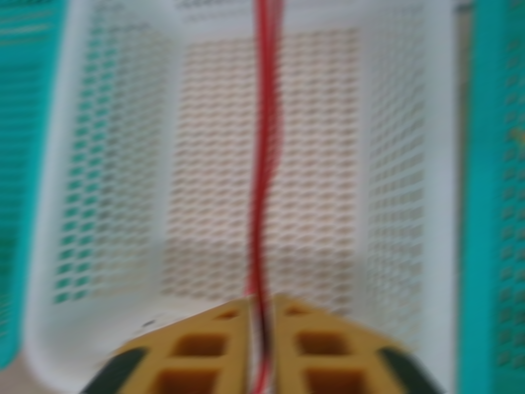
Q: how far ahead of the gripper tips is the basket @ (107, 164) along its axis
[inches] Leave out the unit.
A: 7.4
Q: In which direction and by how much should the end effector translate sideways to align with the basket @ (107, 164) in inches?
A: left 5.3
